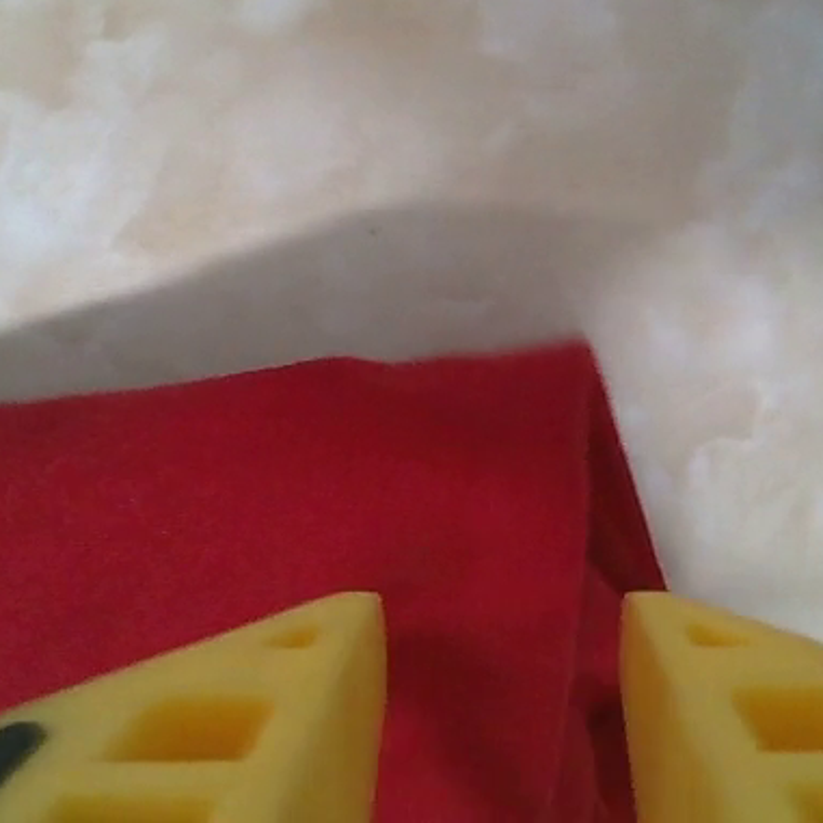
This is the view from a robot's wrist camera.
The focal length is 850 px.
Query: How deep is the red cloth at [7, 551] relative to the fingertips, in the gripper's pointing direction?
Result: 2.3 in forward.
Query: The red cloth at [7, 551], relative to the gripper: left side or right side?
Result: Left, that's it.
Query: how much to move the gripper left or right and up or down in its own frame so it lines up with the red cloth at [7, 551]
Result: Move the gripper 3.7 in left and 1.5 in down.
